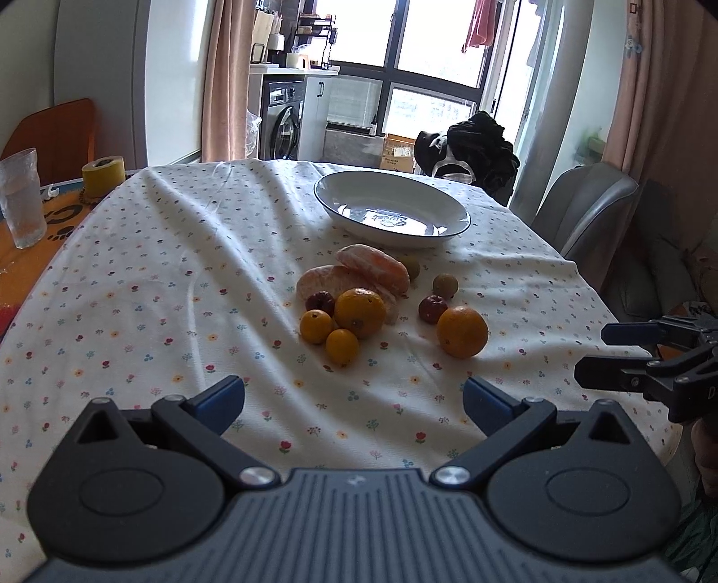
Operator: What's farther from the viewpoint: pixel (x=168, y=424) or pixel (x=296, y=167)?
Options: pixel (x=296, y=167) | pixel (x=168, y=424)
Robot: pixel (x=296, y=167)
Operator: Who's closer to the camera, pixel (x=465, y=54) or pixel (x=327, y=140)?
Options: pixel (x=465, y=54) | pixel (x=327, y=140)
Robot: pixel (x=465, y=54)
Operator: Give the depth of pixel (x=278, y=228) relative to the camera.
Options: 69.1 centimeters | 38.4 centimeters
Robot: 38.4 centimeters
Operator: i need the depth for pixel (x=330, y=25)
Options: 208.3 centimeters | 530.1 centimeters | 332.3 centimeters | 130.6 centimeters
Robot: 208.3 centimeters
